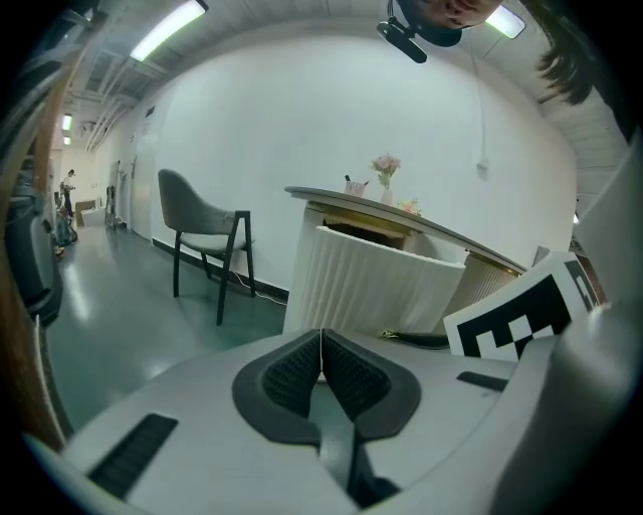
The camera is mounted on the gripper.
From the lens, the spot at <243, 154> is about 35.8 in away.
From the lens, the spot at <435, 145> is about 27.4 in away.
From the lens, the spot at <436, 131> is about 26.2 in away.
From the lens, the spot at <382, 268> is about 6.6 in away.
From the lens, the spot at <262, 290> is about 45.3 in away.
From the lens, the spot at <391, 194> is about 27.5 in away.
